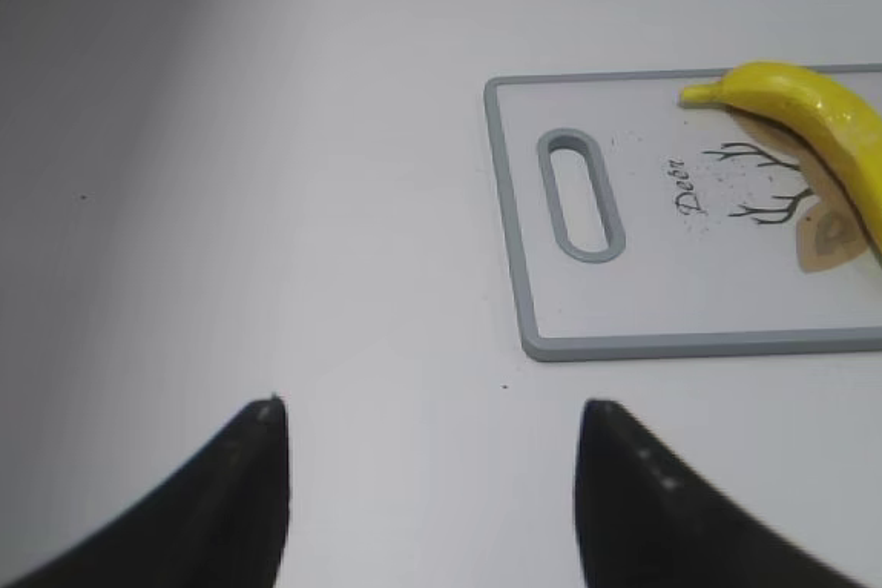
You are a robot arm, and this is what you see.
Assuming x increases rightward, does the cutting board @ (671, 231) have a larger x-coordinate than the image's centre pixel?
yes

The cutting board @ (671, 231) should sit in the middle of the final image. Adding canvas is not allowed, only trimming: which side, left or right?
left

